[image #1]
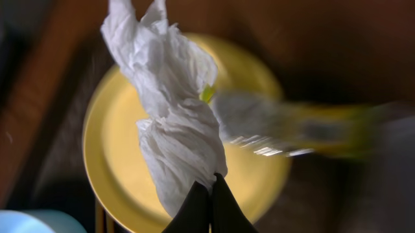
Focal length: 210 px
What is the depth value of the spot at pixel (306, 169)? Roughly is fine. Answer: 20cm.
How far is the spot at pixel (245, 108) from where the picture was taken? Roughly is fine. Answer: 18cm.
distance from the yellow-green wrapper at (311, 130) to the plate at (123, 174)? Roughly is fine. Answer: 17cm.
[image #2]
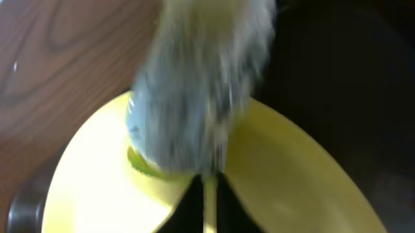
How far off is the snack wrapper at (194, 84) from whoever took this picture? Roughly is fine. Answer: 10cm.
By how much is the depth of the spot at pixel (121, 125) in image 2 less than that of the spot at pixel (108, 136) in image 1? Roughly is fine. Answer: 8cm.
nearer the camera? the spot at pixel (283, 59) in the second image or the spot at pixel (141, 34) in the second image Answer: The spot at pixel (283, 59) in the second image.
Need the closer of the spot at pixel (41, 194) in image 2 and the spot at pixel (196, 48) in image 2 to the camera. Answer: The spot at pixel (196, 48) in image 2.
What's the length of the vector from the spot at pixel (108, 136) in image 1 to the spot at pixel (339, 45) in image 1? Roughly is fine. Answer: 26cm.
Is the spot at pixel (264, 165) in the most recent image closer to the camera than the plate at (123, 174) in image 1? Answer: Yep.
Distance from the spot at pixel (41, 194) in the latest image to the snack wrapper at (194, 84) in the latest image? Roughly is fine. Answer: 17cm.
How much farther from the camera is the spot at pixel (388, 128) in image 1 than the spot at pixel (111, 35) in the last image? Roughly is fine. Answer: 4cm.
